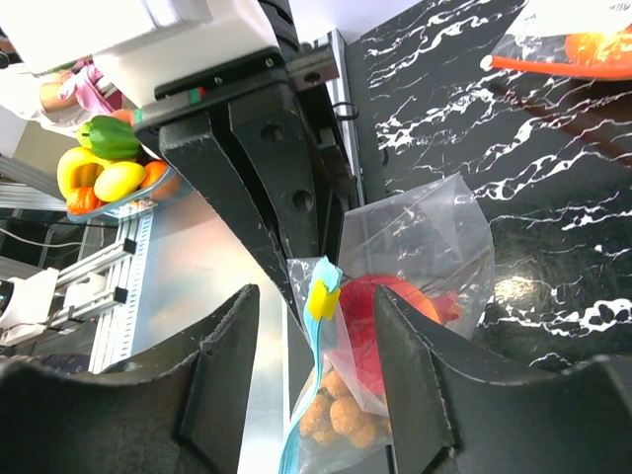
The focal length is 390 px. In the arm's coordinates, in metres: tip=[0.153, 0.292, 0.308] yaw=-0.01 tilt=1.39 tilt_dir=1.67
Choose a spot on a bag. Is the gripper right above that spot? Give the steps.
Bag: pixel (578, 39)
Spot straight below the gripper: (472, 383)
Gap right in the image ~ 0.173 m
Gap up in the image ~ 0.303 m
Image right, in the arm's axes = (cos(yaw), sin(yaw)) = (cos(-0.01), sin(-0.01)) = (1.000, -0.010)
Image up, in the arm's axes = (-sin(yaw), cos(yaw)) = (0.010, 1.000)
Move = gap right * image right + gap up * image up = 0.173 * (1.000, -0.010) + 0.303 * (0.010, 1.000) = (0.176, 0.301) m
Goal = tip + move = (0.153, 0.292) + (0.176, 0.301) = (0.329, 0.593) m
Distance to move = sqrt(0.176**2 + 0.301**2) = 0.349 m
Lined up (within 0.02 m)? 0.349 >= 0.02, so no
